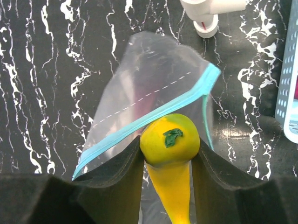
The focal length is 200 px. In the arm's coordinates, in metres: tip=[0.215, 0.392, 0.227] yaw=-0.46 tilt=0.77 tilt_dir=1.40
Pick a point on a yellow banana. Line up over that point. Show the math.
Yellow banana: at (171, 196)
Going straight down, the gripper lands at: (168, 140)
Offset right in the image ≈ 0.001 m
Offset up in the image ≈ -0.047 m
Image right, in the arm's axes = (cos(yaw), sin(yaw)) = (cos(-0.46), sin(-0.46)) = (0.896, -0.444)
Image up, in the arm's axes = (-sin(yaw), cos(yaw)) = (0.444, 0.896)
Move = offset right * image right + offset up * image up = 0.001 * (0.896, -0.444) + (-0.047) * (0.444, 0.896) = (-0.020, -0.043) m
Goal = tip + move = (0.215, 0.392) + (-0.020, -0.043) = (0.195, 0.349) m
Length of the move = sqrt((-0.020)^2 + (-0.043)^2) = 0.047 m
Lined up before moving (within 0.02 m)? 0.047 >= 0.02, so no
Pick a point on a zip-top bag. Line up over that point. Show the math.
Zip-top bag: at (155, 70)
Going straight down, the gripper lands at: (168, 140)
Offset right in the image ≈ -0.082 m
Offset up in the image ≈ 0.066 m
Image right, in the arm's axes = (cos(yaw), sin(yaw)) = (cos(-0.46), sin(-0.46)) = (0.896, -0.444)
Image up, in the arm's axes = (-sin(yaw), cos(yaw)) = (0.444, 0.896)
Move = offset right * image right + offset up * image up = -0.082 * (0.896, -0.444) + 0.066 * (0.444, 0.896) = (-0.044, 0.096) m
Goal = tip + move = (0.215, 0.392) + (-0.044, 0.096) = (0.171, 0.488) m
Length of the move = sqrt((-0.044)^2 + 0.096^2) = 0.106 m
Lined up before moving (within 0.02 m)? 0.106 >= 0.02, so no
